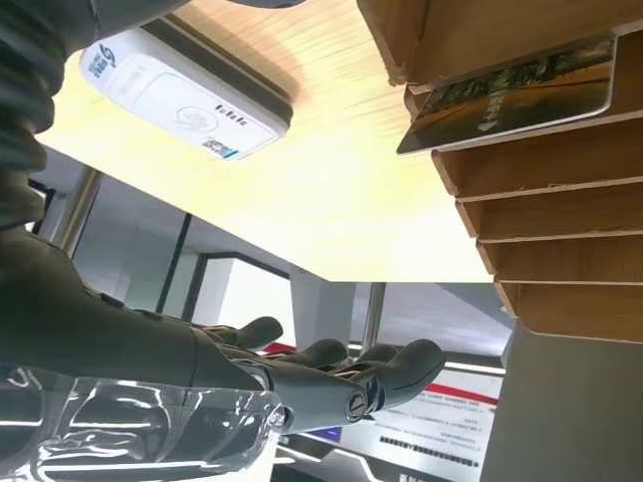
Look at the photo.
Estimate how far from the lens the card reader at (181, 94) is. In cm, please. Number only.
28.0
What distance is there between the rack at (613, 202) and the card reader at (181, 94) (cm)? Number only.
24.7
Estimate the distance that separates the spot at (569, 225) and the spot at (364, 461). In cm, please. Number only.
730.6
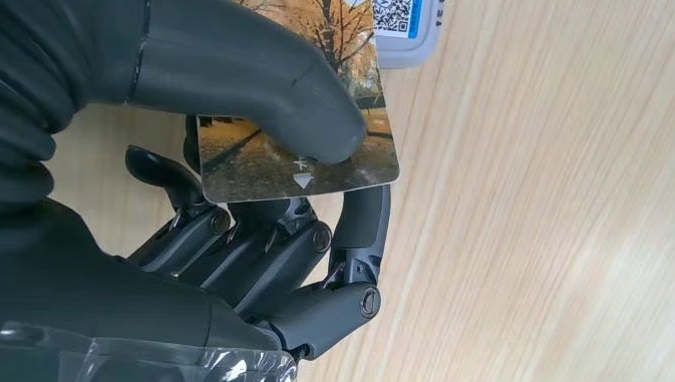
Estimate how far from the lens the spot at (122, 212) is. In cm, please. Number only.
17.2
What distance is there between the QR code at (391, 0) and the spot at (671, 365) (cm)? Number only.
36.8
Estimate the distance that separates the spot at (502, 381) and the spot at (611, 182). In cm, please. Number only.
14.2
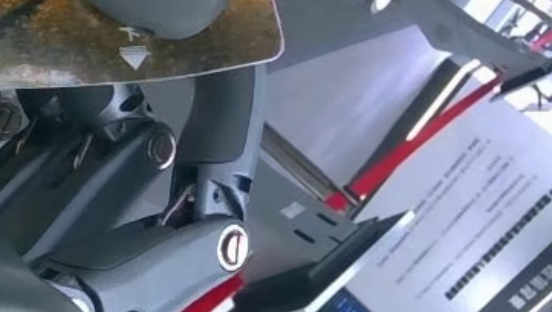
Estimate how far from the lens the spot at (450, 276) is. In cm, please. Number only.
693.8
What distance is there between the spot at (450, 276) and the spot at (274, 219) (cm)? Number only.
589.3
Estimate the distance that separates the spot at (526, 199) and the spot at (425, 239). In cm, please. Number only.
104.8
